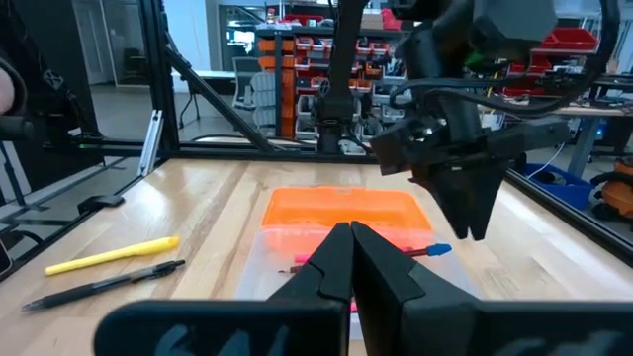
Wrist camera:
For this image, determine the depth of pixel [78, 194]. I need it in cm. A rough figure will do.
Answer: About 244cm.
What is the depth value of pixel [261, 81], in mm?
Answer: About 2631mm.
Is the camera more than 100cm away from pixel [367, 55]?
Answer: Yes.
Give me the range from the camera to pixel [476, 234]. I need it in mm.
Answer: About 308mm.
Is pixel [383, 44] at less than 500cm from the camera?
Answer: Yes.
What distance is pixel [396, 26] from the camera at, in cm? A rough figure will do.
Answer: About 209cm.
